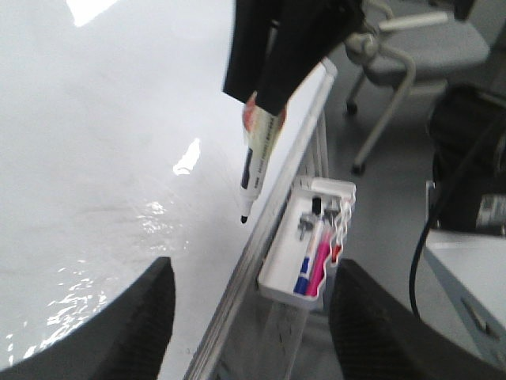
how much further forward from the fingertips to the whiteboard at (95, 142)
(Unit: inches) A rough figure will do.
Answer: 9 in.
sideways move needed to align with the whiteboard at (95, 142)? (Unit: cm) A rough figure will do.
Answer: Left by 13 cm.
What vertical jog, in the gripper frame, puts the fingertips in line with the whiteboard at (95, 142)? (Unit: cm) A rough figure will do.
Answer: Down by 2 cm.
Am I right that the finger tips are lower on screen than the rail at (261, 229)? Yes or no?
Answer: Yes.
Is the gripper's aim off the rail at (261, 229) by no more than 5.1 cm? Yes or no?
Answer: No.
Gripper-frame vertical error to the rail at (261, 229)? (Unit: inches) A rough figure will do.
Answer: Down by 5 in.
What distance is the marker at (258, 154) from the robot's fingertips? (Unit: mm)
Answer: 126 mm.
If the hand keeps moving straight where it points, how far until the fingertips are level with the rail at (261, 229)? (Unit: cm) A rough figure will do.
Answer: 26 cm.
